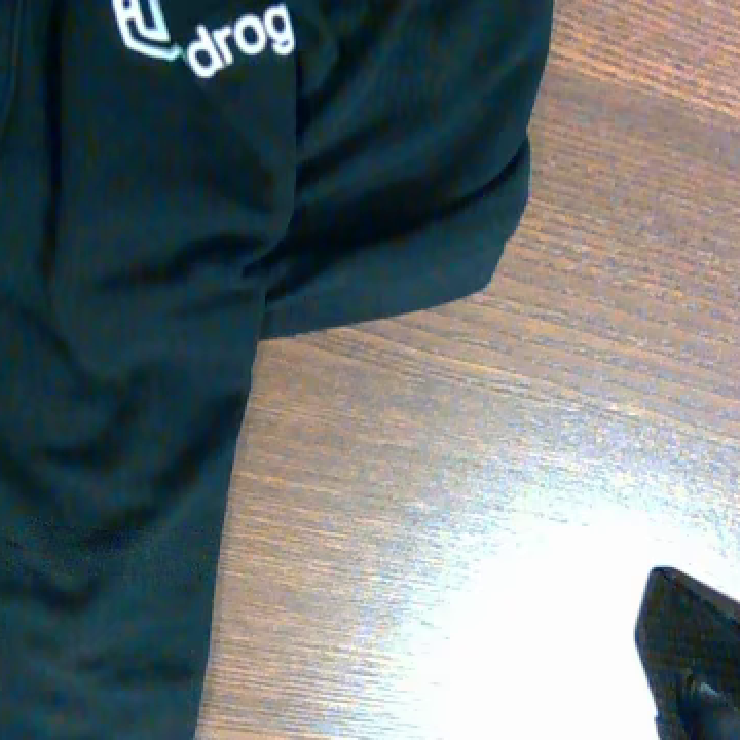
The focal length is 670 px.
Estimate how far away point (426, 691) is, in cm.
24.9
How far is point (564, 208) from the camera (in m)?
0.21
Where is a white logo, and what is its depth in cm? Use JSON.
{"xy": [251, 33], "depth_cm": 17.4}
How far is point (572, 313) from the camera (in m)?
0.22
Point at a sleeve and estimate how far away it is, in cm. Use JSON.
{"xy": [422, 70], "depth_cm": 18.2}
